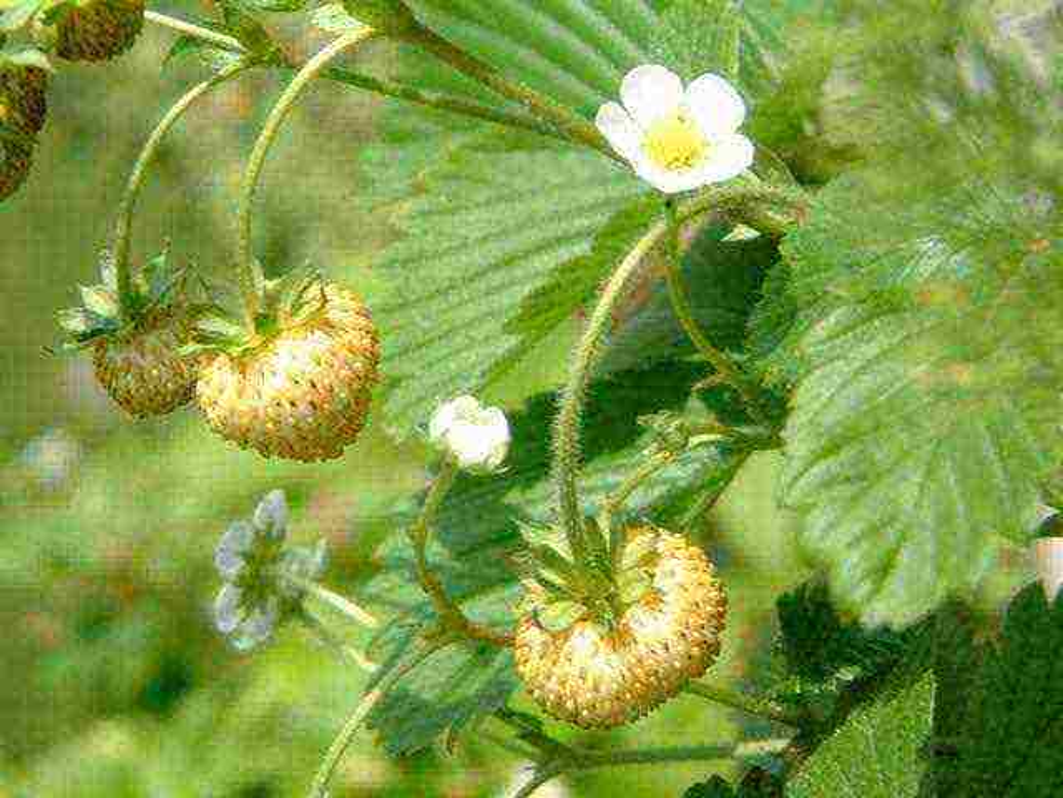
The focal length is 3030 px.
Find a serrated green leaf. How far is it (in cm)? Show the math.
Position in the image: (922, 389)
Edges: (896, 622), (942, 200)
Size in pixels = √((942 - 896)² + (622 - 200)²) = 424 px
Real size ≈ 3.2 cm
Depth = focal length × real size / size in pixels = 3030 × 3.2 / 424 = 22.9 cm
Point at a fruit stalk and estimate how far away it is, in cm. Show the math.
Position in the image: (263, 152)
Edges: (249, 331), (349, 32)
Size in pixels = √((349 - 249)² + (331 - 32)²) = 315 px
Real size ≈ 2.6 cm
Depth = focal length × real size / size in pixels = 3030 × 2.6 / 315 = 25.0 cm
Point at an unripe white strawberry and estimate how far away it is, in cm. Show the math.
Position in the image: (625, 635)
Edges: (533, 697), (715, 574)
Size in pixels = √((715 - 533)² + (697 - 574)²) = 220 px
Real size ≈ 1.8 cm
Depth = focal length × real size / size in pixels = 3030 × 1.8 / 220 = 24.8 cm
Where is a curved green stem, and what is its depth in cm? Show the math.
Position in the image: (583, 381)
Edges: (573, 554), (660, 221)
Size in pixels = √((660 - 573)² + (554 - 221)²) = 344 px
Real size ≈ 2.8 cm
Depth = focal length × real size / size in pixels = 3030 × 2.8 / 344 = 24.7 cm
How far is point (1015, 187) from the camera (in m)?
0.224
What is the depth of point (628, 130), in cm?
26.4
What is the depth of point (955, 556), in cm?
22.2
